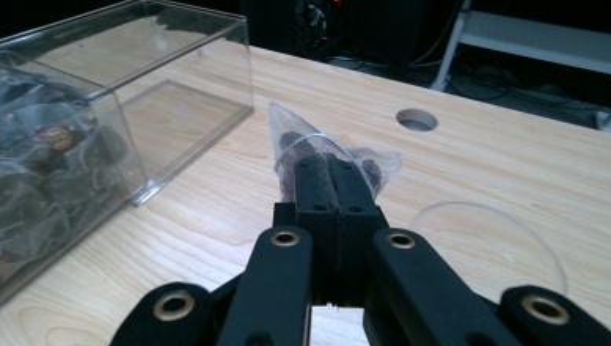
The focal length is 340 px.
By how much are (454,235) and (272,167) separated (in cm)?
17.9

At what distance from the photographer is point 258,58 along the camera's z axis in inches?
20.98

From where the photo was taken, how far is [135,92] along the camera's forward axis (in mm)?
258

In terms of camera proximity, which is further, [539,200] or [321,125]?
[321,125]

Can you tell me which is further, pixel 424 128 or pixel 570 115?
pixel 570 115

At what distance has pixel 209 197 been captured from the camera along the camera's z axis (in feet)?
1.03

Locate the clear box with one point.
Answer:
(121, 88)

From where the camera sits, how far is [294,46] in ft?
5.54

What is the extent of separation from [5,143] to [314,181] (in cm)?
23.0

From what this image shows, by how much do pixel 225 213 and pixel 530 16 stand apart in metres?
2.02

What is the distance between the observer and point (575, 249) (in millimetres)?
288

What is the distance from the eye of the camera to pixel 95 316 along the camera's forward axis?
0.23m

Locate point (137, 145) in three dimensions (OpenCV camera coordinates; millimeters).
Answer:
(-140, -23, 280)

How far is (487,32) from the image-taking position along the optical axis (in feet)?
5.19

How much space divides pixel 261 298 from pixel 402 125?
409 millimetres

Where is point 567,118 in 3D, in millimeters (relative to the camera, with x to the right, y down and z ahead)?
(1241, -257, 1645)

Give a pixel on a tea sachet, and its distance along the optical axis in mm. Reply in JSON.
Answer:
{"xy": [332, 153], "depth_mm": 136}

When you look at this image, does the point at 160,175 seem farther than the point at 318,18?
No

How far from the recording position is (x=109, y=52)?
1.258 feet
